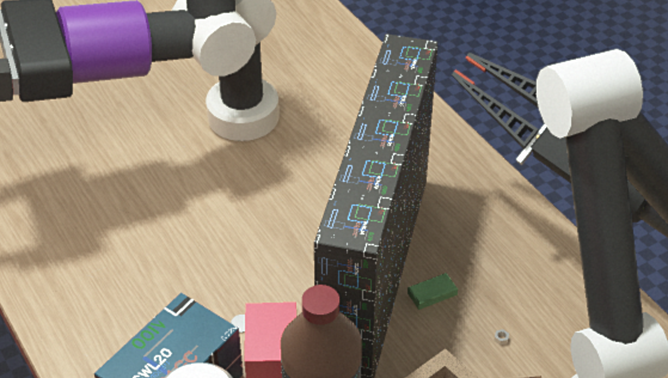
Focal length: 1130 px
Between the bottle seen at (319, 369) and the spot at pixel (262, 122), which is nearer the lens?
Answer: The bottle seen at (319, 369)
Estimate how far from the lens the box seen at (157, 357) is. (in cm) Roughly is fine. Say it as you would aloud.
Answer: Ninety-nine centimetres
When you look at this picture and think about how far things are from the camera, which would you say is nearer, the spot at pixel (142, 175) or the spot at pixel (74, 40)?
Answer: The spot at pixel (74, 40)
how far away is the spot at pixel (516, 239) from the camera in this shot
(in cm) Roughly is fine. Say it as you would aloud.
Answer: One hundred eighteen centimetres
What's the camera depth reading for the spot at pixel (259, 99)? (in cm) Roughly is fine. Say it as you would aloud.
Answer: One hundred twenty-eight centimetres
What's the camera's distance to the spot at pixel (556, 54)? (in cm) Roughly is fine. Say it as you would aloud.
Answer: Two hundred forty-three centimetres
